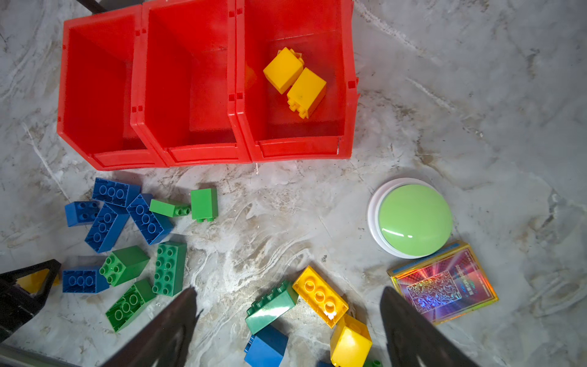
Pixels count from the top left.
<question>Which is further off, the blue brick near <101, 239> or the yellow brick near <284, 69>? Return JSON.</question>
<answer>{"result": "blue brick"}</answer>
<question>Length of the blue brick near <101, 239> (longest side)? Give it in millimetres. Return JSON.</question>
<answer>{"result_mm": 72}</answer>
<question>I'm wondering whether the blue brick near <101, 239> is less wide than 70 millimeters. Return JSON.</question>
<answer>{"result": true}</answer>
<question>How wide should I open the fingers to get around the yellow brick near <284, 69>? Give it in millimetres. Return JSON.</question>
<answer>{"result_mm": 46}</answer>
